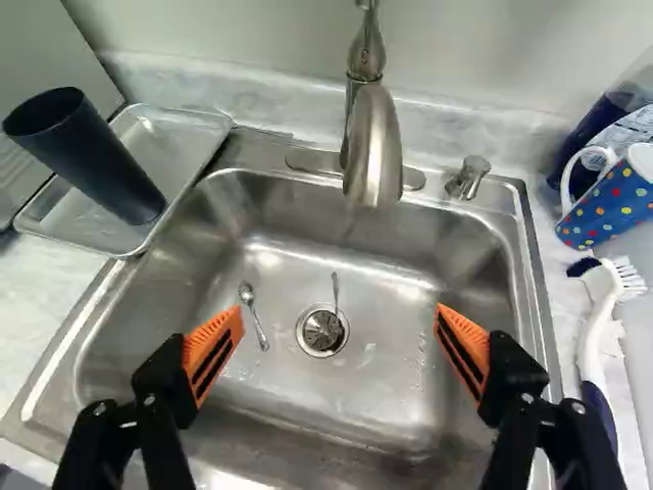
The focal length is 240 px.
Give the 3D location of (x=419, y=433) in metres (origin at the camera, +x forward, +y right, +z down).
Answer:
(0.426, 0.148, 0.313)

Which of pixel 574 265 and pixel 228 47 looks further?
pixel 228 47

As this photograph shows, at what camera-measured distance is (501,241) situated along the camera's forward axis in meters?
0.389

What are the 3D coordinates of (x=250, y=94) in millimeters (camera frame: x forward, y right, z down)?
(452, -159, -302)

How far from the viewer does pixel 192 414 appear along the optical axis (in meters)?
0.121

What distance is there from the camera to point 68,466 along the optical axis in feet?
0.258

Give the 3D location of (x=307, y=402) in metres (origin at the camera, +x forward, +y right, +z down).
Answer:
(0.460, -0.053, 0.278)

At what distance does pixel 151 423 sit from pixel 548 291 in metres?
0.453

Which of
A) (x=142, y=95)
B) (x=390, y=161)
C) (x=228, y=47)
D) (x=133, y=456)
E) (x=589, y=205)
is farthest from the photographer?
(x=142, y=95)

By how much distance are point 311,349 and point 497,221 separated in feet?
1.380

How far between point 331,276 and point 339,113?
1.099 ft

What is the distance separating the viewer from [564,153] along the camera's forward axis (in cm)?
36.8

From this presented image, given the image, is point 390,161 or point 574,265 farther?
point 574,265

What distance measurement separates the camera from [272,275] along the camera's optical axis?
57.0 centimetres

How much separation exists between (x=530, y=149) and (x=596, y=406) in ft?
1.289

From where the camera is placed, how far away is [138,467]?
0.813 ft

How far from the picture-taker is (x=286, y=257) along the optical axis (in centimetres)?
58.6

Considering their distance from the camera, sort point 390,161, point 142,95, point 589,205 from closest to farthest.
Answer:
point 390,161 < point 589,205 < point 142,95

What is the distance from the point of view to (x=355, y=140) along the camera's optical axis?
201 millimetres

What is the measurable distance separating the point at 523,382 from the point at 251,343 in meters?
0.497

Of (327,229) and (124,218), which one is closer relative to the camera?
(124,218)

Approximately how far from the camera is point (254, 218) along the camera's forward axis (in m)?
0.547

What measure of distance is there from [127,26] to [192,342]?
24.19 inches
